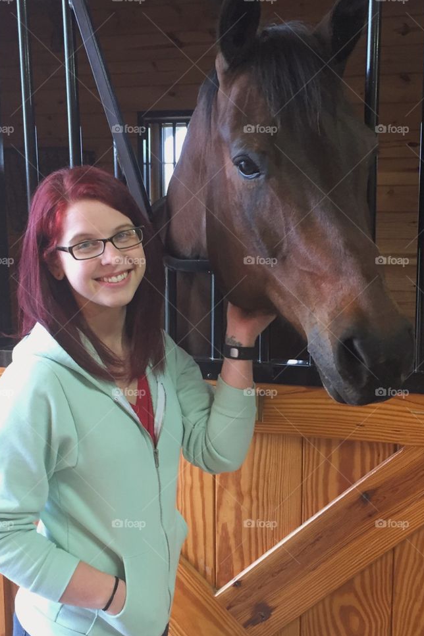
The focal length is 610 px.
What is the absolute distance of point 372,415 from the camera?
1098mm

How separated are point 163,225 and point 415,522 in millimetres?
720

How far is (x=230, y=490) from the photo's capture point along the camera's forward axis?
121 centimetres

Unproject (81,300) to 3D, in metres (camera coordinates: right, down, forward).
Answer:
(-0.19, -0.02, 0.88)

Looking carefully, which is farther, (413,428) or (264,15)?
(264,15)

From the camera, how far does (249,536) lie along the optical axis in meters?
1.20

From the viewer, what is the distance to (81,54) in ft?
9.72

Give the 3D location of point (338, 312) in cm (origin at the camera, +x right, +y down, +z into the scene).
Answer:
(16, -1, 77)

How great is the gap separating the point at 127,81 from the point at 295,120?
7.54ft

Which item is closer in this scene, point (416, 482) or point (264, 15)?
point (416, 482)

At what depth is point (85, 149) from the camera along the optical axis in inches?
119

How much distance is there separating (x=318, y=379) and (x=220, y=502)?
334 millimetres

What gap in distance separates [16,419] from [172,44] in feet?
8.01

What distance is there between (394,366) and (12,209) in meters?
2.43

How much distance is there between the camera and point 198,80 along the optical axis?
289 cm

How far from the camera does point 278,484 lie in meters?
1.17

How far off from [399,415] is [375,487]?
0.47ft

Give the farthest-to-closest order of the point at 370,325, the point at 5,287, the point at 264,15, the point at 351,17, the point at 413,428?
1. the point at 264,15
2. the point at 5,287
3. the point at 413,428
4. the point at 351,17
5. the point at 370,325

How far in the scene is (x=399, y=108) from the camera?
8.65ft

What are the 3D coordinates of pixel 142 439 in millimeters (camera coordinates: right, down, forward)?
(-100, 174, 868)

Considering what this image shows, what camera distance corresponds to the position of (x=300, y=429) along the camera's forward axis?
114 cm

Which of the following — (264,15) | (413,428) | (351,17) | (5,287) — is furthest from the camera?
(264,15)

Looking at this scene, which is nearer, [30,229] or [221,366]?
[30,229]
